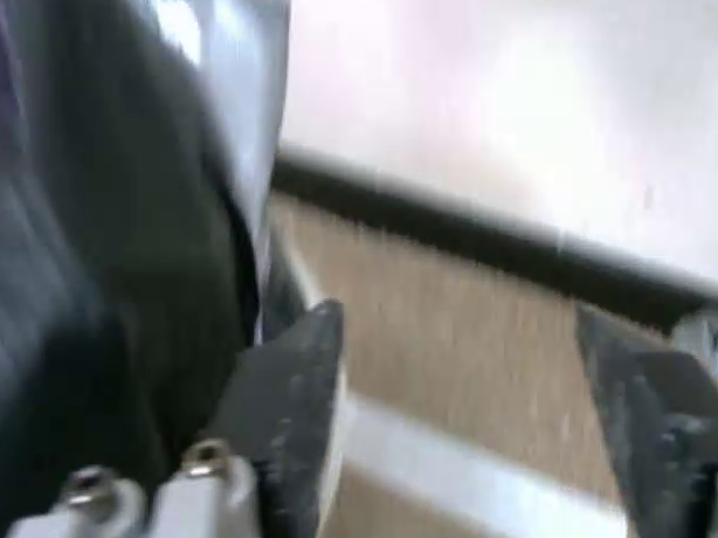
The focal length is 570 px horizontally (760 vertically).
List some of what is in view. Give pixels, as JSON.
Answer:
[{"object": "trash bag", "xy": [1, 276]}]

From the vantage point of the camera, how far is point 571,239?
1.864 ft

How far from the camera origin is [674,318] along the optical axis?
51.1 centimetres

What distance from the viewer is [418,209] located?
62.8cm

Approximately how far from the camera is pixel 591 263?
0.55 metres

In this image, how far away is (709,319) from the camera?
19.55 inches

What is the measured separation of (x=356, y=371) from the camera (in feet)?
1.80

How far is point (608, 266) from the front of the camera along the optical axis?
0.54m
